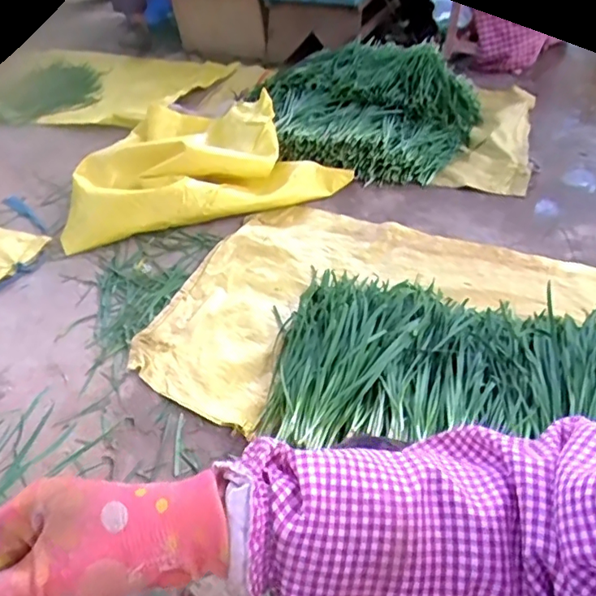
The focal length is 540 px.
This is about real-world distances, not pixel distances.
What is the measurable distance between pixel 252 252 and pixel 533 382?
593 millimetres

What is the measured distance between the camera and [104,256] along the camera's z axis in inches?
45.70

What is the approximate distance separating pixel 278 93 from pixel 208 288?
2.117 ft

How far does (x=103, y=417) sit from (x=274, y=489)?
0.667 meters

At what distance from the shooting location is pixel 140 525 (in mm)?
257

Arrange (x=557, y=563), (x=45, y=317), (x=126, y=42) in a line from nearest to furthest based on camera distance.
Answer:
(x=557, y=563)
(x=45, y=317)
(x=126, y=42)

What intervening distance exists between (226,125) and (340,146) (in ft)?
0.991

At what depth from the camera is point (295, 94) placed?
1414 millimetres

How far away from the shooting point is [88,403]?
0.902 metres

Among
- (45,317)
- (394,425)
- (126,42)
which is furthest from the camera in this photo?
(126,42)

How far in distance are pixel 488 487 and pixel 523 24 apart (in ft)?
4.089

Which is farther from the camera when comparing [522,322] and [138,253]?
[138,253]

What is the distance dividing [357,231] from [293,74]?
541 mm

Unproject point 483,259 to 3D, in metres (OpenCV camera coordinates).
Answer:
(0.376, -0.078, 1.094)

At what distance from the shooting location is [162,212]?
3.791 feet

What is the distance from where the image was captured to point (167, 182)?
1.187m

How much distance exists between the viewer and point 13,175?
1425mm

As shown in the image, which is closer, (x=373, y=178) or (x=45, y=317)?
(x=45, y=317)

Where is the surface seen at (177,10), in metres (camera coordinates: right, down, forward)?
(-0.407, -0.972, 1.824)

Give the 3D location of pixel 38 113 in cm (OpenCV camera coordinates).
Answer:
(-78.3, -55.7, 163.0)

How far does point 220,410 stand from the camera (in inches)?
34.26

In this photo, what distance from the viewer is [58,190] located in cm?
136.2

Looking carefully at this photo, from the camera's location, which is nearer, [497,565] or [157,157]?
[497,565]
